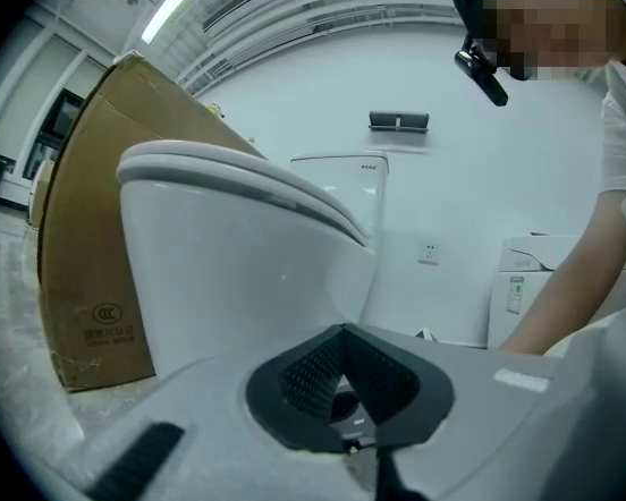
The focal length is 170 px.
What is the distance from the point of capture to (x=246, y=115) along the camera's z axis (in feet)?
4.16

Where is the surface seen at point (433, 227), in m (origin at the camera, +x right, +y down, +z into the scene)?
(0.492, -0.093, 0.595)

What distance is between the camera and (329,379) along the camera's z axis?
0.09 metres

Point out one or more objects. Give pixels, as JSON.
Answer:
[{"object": "toilet", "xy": [243, 251]}, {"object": "cardboard box", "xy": [95, 251]}]

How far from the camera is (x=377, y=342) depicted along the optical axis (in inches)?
3.17

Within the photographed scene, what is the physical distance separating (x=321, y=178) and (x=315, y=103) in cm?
84.6

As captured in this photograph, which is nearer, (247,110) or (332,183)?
(332,183)

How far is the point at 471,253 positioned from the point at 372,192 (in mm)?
497

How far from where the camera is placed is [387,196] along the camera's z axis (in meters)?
0.69

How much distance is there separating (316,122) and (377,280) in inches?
38.60

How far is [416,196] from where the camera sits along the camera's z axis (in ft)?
2.09

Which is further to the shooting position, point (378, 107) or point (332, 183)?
point (378, 107)

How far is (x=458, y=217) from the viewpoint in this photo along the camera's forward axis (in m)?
0.55

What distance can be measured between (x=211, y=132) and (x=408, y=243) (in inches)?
29.96

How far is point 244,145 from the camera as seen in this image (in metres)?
0.45

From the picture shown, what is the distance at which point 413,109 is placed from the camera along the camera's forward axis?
2.174 feet

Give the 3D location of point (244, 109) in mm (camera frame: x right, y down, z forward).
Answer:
(-693, -1314, 1308)

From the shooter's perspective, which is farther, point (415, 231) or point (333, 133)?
point (333, 133)
